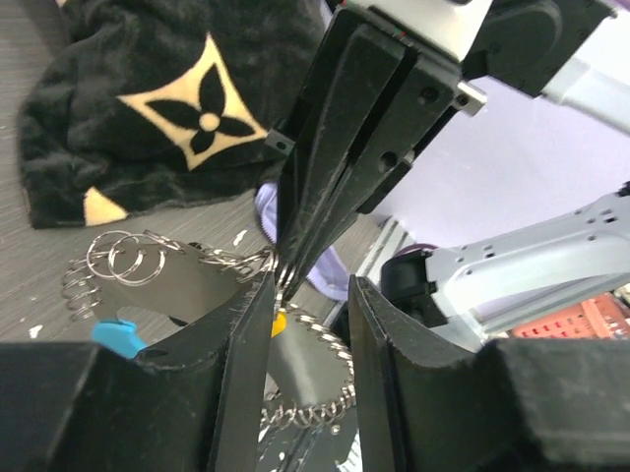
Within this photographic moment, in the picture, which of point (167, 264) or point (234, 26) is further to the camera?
point (234, 26)

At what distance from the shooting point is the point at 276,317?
0.587 ft

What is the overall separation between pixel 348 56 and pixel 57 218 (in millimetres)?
311

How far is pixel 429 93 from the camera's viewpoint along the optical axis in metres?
0.164

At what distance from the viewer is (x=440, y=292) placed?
398 millimetres

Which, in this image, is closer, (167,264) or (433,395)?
(433,395)

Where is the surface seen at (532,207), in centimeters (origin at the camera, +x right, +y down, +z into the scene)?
(37.0, -5.1, 65.4)

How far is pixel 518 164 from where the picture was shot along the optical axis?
631 millimetres

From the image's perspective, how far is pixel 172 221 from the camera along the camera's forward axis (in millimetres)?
431

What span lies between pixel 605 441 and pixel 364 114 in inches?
6.07

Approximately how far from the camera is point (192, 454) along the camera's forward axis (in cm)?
6.3

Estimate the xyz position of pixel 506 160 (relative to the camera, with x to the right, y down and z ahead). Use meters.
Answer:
(0.318, -0.128, 0.637)

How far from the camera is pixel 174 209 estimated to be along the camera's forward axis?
441mm

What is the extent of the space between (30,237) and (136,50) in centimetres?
19.5

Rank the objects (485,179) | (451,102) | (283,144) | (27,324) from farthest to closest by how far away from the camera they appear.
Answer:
(485,179) → (27,324) → (283,144) → (451,102)

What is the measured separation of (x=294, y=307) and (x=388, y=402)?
0.395 feet

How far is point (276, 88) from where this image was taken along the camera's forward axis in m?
0.435

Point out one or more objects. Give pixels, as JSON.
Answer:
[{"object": "yellowish tag", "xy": [279, 321]}]
